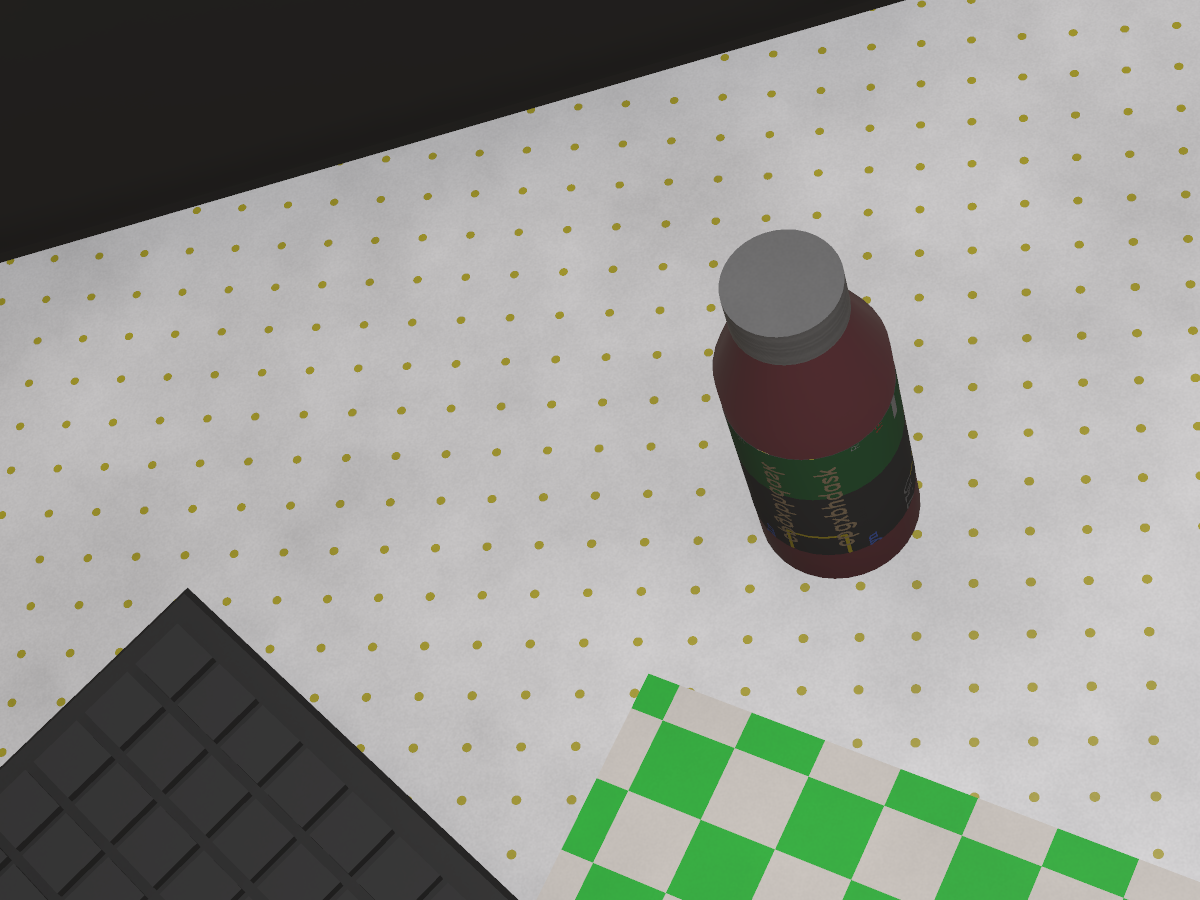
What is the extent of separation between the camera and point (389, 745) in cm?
66.6

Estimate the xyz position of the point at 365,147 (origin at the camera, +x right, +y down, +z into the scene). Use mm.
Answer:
(-73, -94, 759)

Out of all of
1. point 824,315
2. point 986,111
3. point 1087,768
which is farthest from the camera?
point 986,111

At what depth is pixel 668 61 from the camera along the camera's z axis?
2.466ft

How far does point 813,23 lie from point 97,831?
32.3 cm

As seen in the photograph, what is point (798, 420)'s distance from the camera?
590mm

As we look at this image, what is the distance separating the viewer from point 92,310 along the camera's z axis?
758mm

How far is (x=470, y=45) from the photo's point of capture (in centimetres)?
69.4

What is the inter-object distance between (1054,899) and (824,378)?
145 mm

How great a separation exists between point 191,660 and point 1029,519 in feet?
0.765

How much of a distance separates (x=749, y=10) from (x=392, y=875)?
27.8 cm

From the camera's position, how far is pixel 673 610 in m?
0.668

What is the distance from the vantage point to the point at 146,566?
2.328 feet

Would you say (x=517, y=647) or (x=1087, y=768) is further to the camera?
(x=517, y=647)

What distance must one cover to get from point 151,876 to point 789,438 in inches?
8.16

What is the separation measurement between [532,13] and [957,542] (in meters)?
0.189

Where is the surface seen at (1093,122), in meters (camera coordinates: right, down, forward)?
(0.145, -0.096, 0.716)

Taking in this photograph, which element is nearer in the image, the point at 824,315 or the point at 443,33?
the point at 824,315

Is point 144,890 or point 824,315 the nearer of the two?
point 824,315

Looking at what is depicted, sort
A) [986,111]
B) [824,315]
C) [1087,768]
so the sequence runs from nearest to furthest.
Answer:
[824,315] < [1087,768] < [986,111]

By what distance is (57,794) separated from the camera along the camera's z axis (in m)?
0.663

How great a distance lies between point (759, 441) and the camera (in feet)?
1.975

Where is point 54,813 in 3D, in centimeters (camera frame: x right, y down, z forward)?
(-14.8, 9.9, 65.9)
